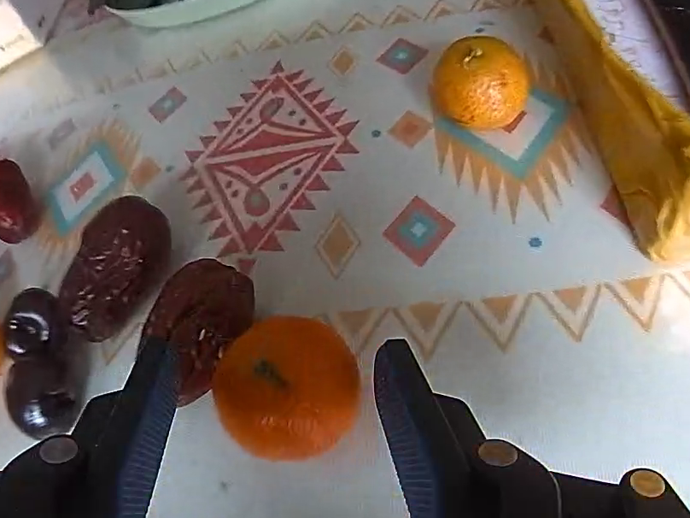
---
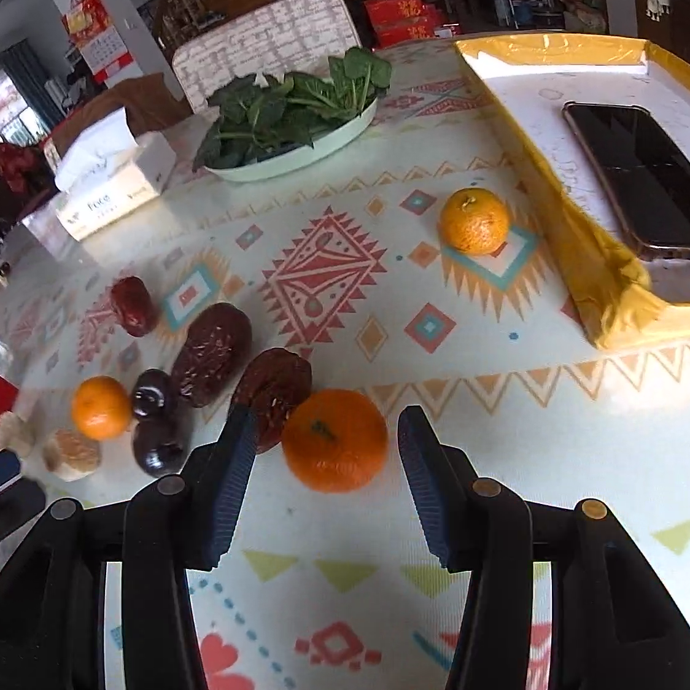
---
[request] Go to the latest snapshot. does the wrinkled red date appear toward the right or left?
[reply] left
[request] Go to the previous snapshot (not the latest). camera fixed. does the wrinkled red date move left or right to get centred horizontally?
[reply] right
